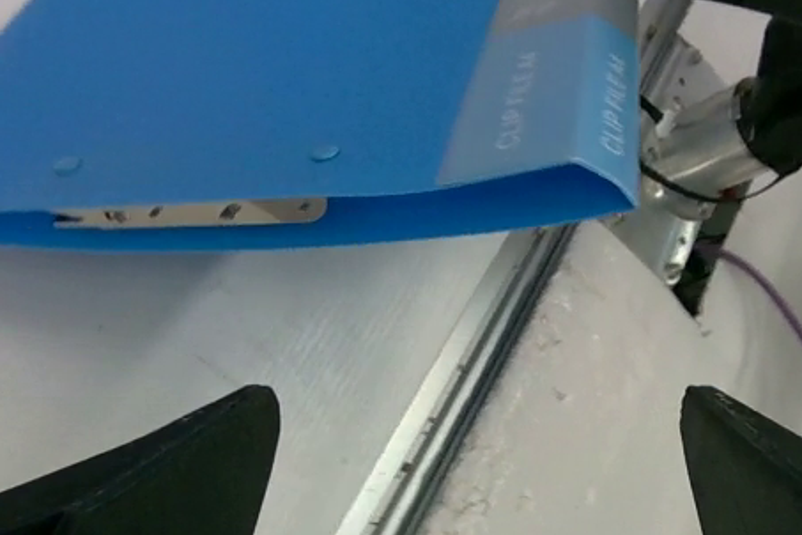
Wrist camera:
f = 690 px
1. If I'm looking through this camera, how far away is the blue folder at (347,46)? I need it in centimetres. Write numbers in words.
Twenty-three centimetres.
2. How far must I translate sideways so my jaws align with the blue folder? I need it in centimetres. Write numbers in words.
Left by five centimetres.
